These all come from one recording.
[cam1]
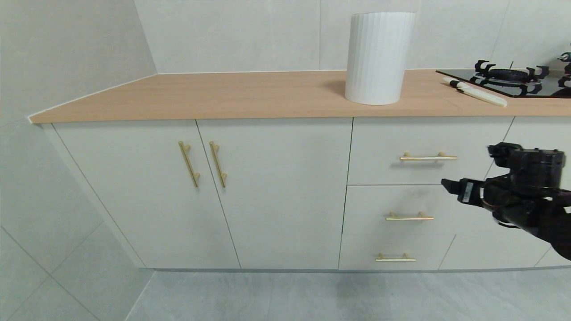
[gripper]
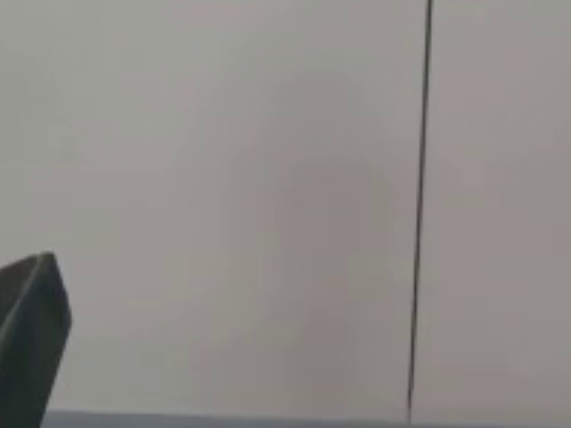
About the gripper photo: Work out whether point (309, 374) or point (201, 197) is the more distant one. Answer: point (309, 374)
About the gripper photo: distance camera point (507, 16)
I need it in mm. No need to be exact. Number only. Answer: 616
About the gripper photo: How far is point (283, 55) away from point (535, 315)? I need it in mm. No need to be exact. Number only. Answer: 308
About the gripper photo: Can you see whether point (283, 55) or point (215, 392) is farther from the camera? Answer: point (215, 392)
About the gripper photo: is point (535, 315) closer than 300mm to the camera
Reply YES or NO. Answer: NO
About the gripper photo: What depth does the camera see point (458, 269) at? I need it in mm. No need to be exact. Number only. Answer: 747
